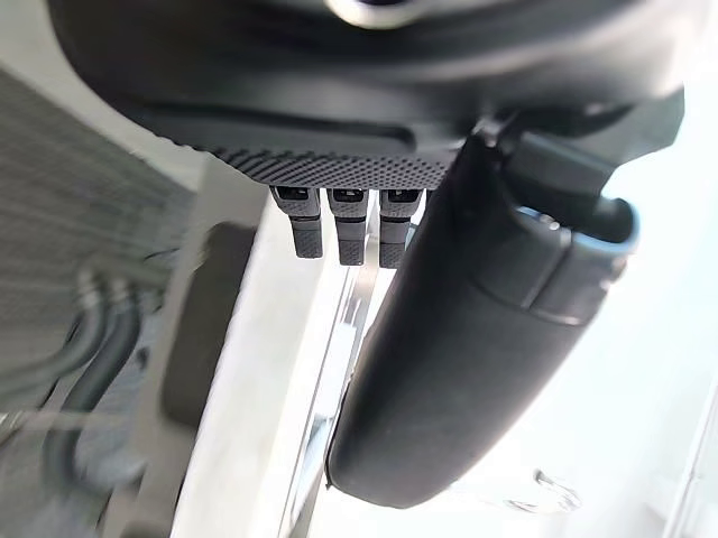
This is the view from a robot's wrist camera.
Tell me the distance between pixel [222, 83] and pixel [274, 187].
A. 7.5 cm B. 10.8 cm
A.
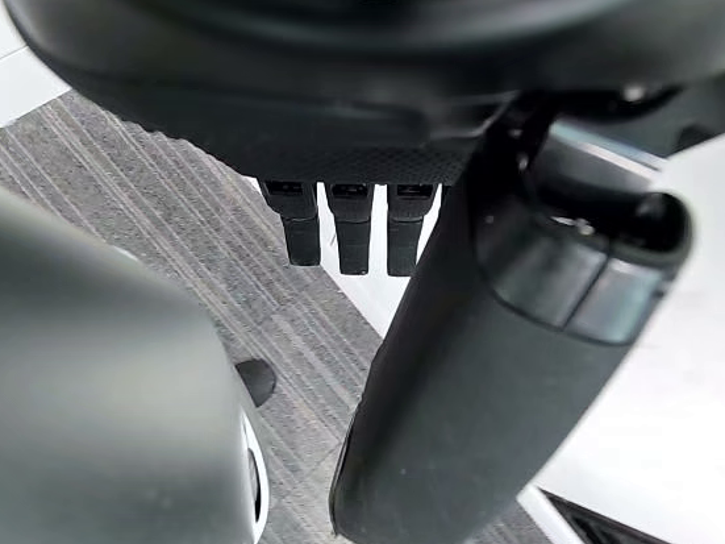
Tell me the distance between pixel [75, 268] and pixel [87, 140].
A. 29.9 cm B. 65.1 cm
B.
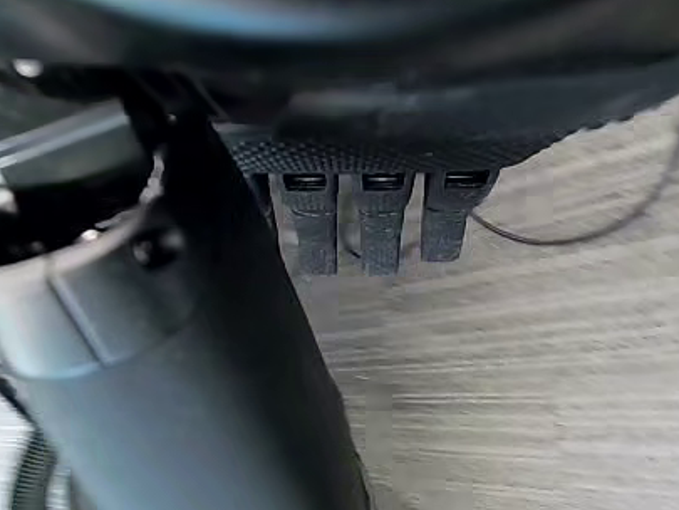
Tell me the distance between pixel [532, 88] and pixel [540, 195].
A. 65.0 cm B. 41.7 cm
A.
